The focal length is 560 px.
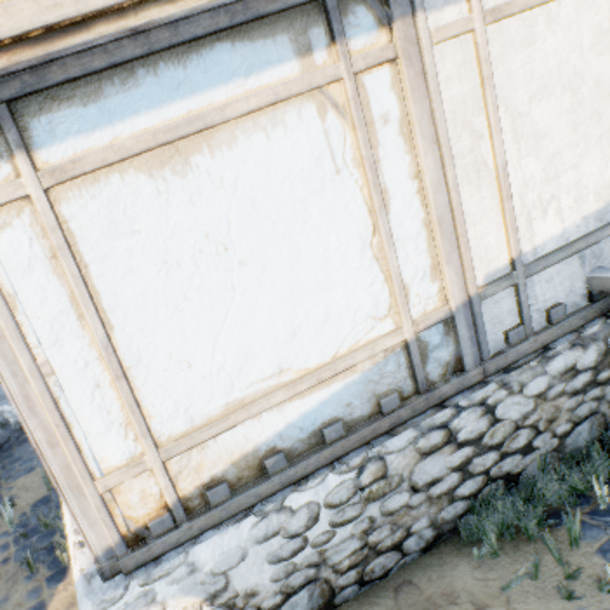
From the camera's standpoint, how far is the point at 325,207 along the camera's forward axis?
3658mm

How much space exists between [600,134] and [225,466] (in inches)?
146

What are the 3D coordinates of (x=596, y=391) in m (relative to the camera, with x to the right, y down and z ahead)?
(2.27, 0.71, 4.92)

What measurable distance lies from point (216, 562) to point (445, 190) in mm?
2921

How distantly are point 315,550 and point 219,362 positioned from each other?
4.99ft

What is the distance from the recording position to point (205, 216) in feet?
10.8

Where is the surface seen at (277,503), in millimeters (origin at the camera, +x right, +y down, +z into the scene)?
(-208, 1348, 3760)

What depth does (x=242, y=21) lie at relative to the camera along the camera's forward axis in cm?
312

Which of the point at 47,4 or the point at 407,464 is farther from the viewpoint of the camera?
the point at 407,464

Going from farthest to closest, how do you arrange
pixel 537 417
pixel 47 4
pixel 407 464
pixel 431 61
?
pixel 537 417
pixel 407 464
pixel 431 61
pixel 47 4

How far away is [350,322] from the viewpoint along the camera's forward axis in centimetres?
392

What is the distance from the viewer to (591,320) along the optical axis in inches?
196

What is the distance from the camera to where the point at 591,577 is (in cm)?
396

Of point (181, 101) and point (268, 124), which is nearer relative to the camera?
point (181, 101)

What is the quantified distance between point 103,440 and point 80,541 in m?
1.17

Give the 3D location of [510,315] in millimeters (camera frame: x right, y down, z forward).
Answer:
(1516, 89, 4611)

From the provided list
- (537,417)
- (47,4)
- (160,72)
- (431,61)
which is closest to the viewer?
(47,4)

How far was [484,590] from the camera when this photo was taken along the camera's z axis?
401cm

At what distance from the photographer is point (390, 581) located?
421 cm

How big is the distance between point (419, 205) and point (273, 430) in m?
1.82

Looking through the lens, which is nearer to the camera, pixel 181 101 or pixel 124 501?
pixel 181 101

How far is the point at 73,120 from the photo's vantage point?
2.82 meters

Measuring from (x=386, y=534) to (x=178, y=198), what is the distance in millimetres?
2820
